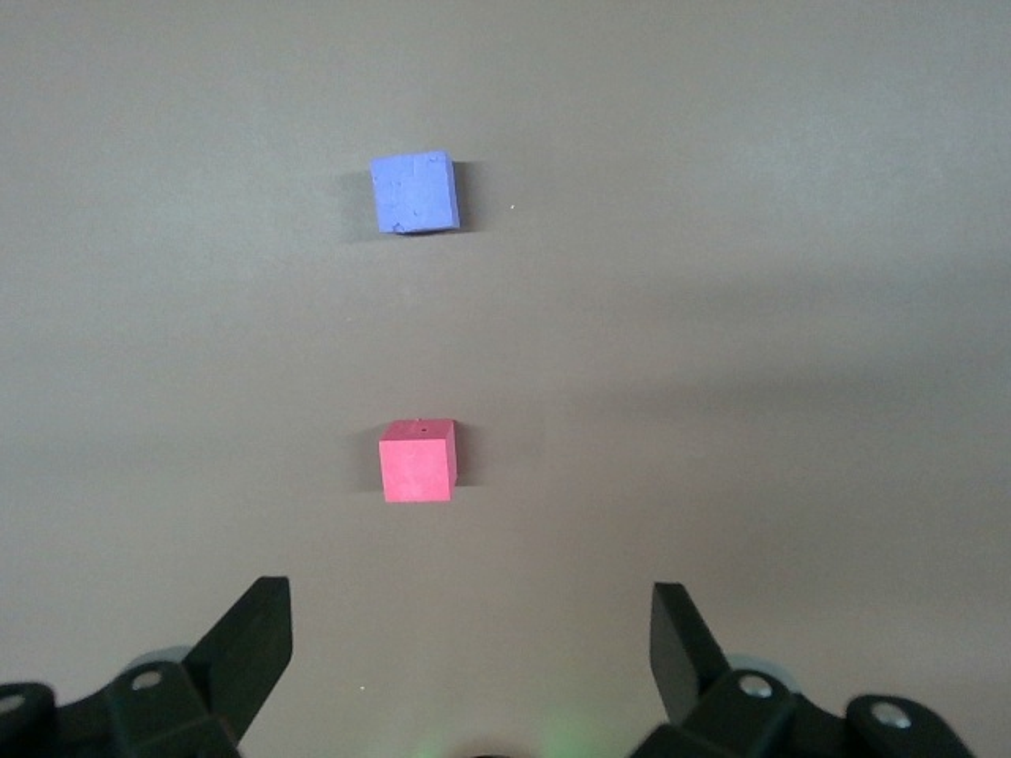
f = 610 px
What's the grasp width for the cube at 416,185, in centimetres? Just the number.
=> 6.5
What's the camera depth reading for the cube at 416,185, in centimetres? Just the number.
=> 49.4
